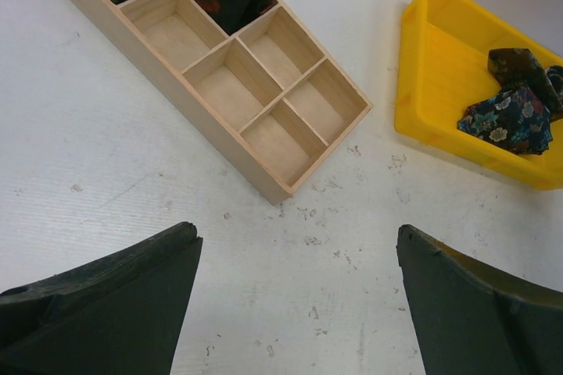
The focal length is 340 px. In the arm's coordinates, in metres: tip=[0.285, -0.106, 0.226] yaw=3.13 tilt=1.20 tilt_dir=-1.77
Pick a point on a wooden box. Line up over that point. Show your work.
Wooden box: at (255, 83)
Going straight down, the gripper lands at: (208, 260)
Error right in the picture ≈ 0.028 m
Error up in the picture ≈ 0.190 m
Picture right, in the arm's axes = (cos(yaw), sin(yaw)) = (cos(3.13), sin(3.13)) = (-1.000, 0.012)
Picture up, in the arm's axes = (-sin(yaw), cos(yaw)) = (-0.012, -1.000)
Move = error right * picture right + error up * picture up = 0.028 * (-1.000, 0.012) + 0.190 * (-0.012, -1.000) = (-0.030, -0.190) m
Target = tip + move = (0.285, -0.106) + (-0.030, -0.190) = (0.255, -0.296) m
Length of the move = sqrt((-0.030)^2 + (-0.190)^2) = 0.192 m
Lined up before moving (within 0.02 m)? 0.192 >= 0.02, so no
